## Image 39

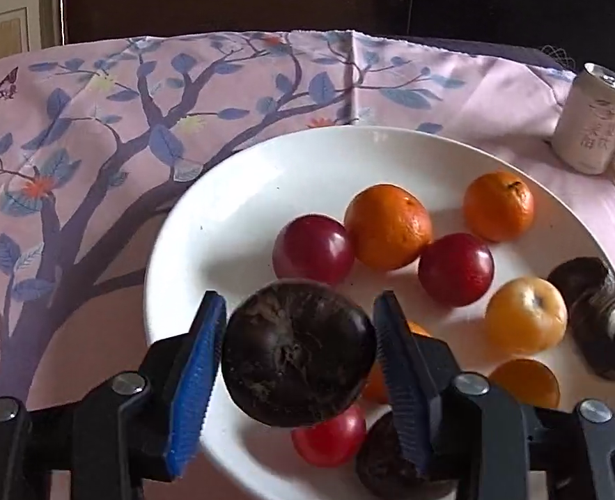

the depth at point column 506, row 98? About 41.0 cm
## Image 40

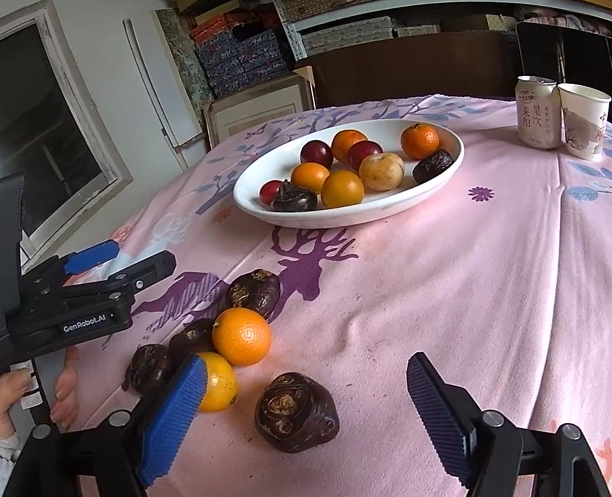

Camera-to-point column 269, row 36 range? About 120.8 cm
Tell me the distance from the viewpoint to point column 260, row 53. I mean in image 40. About 128.4 cm
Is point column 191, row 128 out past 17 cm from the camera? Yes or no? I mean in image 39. Yes
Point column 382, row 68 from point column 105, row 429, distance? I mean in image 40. About 129.2 cm
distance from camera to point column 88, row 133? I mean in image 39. About 30.5 cm
